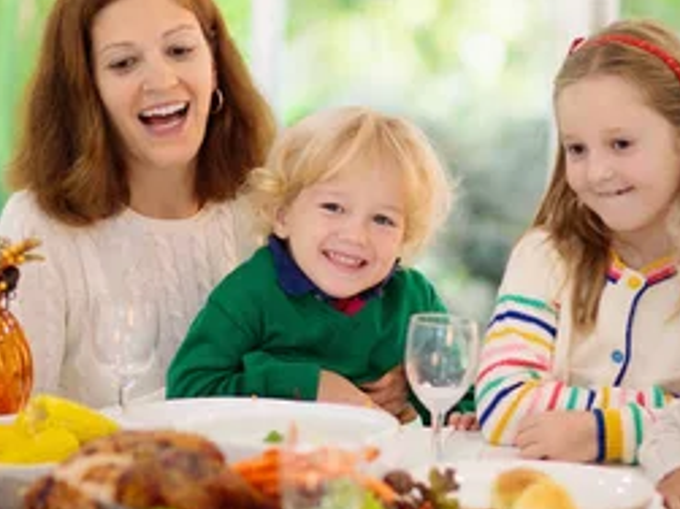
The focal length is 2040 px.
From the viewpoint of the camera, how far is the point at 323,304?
9.62 feet

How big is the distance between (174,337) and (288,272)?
1.16ft

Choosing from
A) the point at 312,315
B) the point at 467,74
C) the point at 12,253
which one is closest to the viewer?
the point at 12,253

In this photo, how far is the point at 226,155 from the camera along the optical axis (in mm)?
3323

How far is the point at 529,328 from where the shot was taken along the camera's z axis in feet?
9.09

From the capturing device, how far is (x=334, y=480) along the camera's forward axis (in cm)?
166

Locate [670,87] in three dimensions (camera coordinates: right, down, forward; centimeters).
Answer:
(44, -22, 279)

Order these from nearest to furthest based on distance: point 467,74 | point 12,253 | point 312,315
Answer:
point 12,253 → point 312,315 → point 467,74

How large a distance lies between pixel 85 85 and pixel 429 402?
1.12m

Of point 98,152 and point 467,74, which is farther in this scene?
point 467,74

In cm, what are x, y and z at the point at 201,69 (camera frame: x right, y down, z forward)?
(-21, -29, 316)

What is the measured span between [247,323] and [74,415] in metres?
0.75

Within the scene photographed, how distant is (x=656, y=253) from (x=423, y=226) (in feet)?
1.12

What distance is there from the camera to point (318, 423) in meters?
2.37

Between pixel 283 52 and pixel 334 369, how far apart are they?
2.47 meters

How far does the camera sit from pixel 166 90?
10.2 ft

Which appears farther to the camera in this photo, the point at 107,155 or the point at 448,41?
the point at 448,41

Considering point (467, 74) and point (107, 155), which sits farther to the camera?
point (467, 74)

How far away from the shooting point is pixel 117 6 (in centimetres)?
317

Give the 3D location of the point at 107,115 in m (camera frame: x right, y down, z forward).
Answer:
(-0.36, -0.22, 3.18)

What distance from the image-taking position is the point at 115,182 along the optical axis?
10.5 ft

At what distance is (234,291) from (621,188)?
0.57 meters

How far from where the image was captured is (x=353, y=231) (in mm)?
2861
